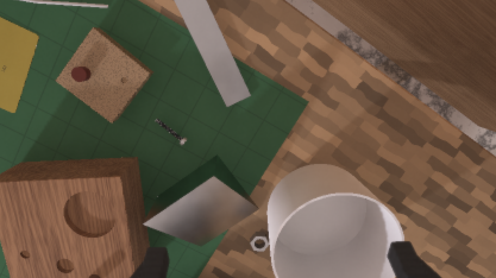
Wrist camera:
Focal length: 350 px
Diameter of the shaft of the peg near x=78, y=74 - 14mm
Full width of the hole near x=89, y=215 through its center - 49mm
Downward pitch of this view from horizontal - 75°
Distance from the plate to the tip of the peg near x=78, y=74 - 11mm
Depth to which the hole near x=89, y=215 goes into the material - 8mm
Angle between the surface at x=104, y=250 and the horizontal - 0°
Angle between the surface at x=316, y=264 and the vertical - 3°
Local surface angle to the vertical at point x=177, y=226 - 51°
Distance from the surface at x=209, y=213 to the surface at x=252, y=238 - 71mm
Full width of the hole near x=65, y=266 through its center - 17mm
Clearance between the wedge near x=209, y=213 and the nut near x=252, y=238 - 22mm
